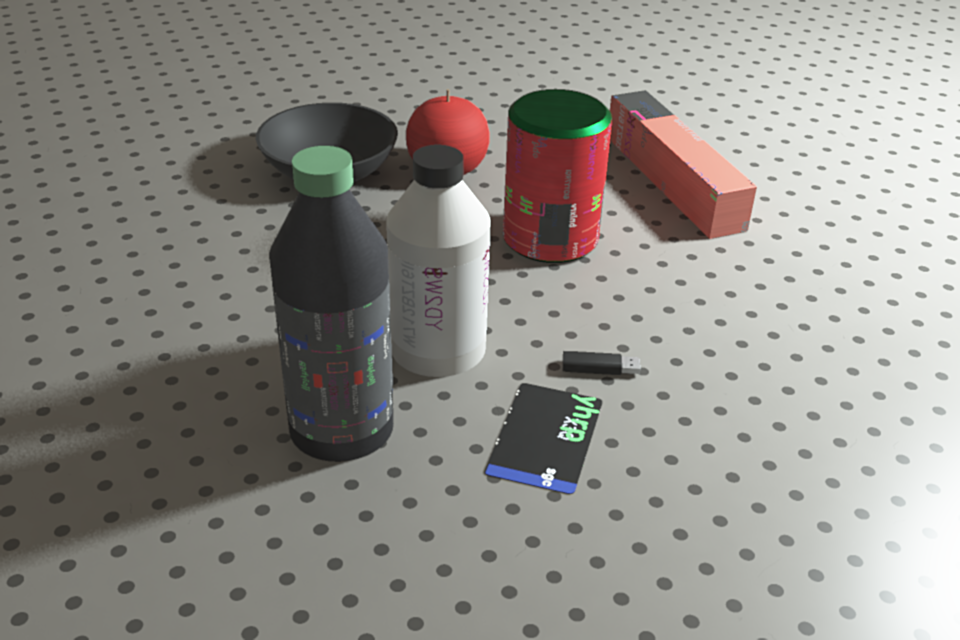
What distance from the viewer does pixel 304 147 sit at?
916mm

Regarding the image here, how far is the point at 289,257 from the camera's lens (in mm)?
552

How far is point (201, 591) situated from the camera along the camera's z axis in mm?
549

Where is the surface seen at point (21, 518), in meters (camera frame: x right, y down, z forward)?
(-0.252, 0.109, 0.585)

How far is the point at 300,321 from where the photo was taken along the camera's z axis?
22.30 inches

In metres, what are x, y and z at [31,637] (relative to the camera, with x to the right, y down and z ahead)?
(-0.221, 0.156, 0.524)

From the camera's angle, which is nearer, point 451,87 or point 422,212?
point 422,212

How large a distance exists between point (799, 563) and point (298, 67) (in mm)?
716

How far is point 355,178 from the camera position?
859 millimetres

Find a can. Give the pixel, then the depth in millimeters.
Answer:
[555,174], 747 millimeters

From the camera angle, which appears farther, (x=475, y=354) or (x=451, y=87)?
(x=451, y=87)

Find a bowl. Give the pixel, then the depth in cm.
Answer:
(328, 129), 92.6 cm

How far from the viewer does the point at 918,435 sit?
2.152 ft

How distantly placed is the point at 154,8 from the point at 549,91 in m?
0.601

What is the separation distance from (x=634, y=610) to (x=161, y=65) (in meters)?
0.764

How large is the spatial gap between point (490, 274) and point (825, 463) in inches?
10.82

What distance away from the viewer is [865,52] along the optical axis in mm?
1129

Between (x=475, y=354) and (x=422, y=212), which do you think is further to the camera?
(x=475, y=354)

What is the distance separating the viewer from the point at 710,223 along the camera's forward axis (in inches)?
32.35
